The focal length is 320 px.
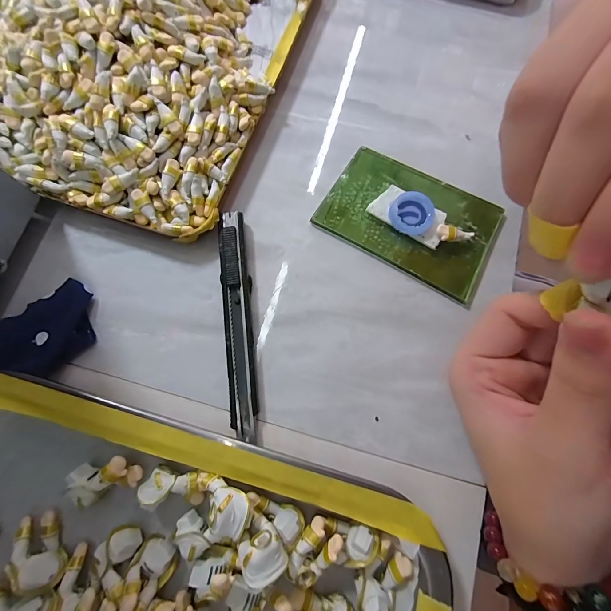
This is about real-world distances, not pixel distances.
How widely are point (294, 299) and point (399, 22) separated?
0.229m

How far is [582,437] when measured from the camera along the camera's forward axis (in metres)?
0.103

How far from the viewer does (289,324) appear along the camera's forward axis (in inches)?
7.32

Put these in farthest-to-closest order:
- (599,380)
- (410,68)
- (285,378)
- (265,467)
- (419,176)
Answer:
1. (410,68)
2. (419,176)
3. (285,378)
4. (265,467)
5. (599,380)

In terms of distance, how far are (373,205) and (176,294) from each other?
0.131m

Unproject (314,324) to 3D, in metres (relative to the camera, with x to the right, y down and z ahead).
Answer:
(0.005, 0.011, 0.187)

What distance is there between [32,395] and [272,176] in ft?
0.581

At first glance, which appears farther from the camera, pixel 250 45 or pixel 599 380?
pixel 250 45

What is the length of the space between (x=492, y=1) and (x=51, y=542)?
44.2cm

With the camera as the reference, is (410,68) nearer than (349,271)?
No

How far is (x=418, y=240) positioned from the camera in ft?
0.633

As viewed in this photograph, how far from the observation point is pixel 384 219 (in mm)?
195

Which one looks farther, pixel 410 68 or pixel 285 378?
pixel 410 68

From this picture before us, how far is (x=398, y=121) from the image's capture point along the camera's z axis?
0.219 metres

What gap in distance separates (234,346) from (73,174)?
0.449ft

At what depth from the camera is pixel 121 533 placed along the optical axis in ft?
0.475

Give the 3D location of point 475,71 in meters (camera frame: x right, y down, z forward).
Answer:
(0.123, -0.169, 0.228)

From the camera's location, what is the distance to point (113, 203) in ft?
0.609

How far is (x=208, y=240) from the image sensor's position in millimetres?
194

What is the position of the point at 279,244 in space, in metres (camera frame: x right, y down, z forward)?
(-0.016, -0.038, 0.197)

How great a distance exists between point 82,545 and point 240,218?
0.185m

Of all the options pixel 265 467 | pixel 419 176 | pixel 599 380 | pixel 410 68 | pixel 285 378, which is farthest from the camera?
pixel 410 68

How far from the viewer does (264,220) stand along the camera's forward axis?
20.0cm
